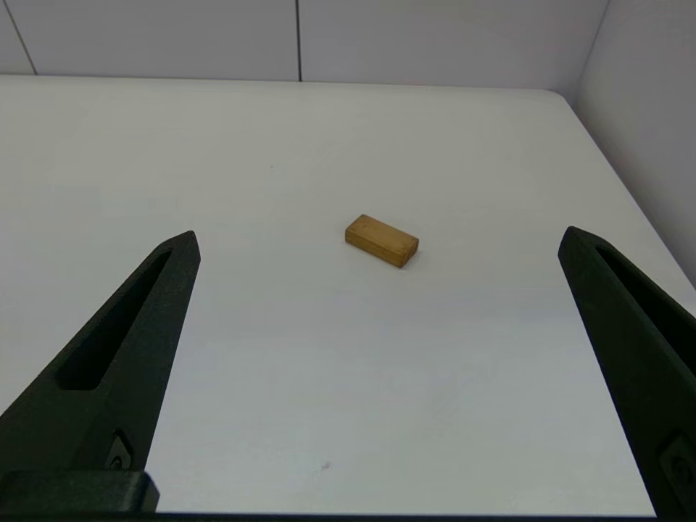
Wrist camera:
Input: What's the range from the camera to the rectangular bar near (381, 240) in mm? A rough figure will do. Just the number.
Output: 402
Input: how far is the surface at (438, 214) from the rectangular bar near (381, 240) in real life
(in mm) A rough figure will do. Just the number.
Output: 85
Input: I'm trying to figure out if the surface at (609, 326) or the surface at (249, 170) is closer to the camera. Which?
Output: surface at (609, 326)
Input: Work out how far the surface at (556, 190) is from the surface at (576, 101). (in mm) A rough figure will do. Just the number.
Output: 264
